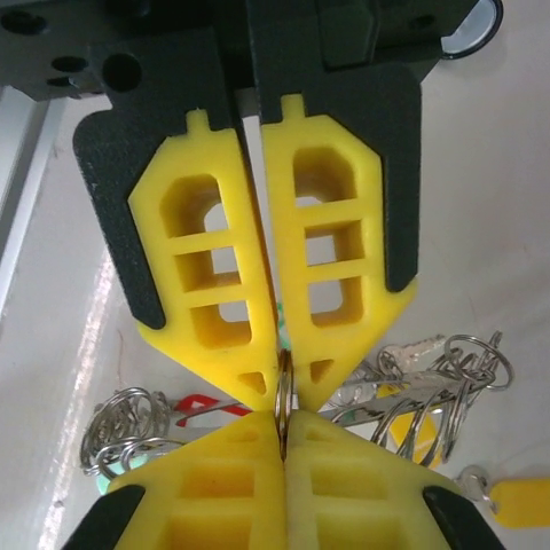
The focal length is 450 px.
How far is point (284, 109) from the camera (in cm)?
7.3
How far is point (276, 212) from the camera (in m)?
0.08
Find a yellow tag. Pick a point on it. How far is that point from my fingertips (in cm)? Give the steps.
Where the fingertips would meet: at (283, 435), depth ≈ 9.4 cm
Yellow tag: at (537, 501), depth ≈ 22.4 cm
Ahead = object depth - fingertip depth = 22.4 - 9.4 = 13.0 cm
Right of the fingertips ≈ 13.0 cm
Down from the fingertips ≈ 8.0 cm
Straight-line distance = sqrt(ahead^2 + right^2 + down^2) = sqrt(13.0^2 + 13.0^2 + 8.0^2) = 20.0 cm
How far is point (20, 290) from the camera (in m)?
0.24
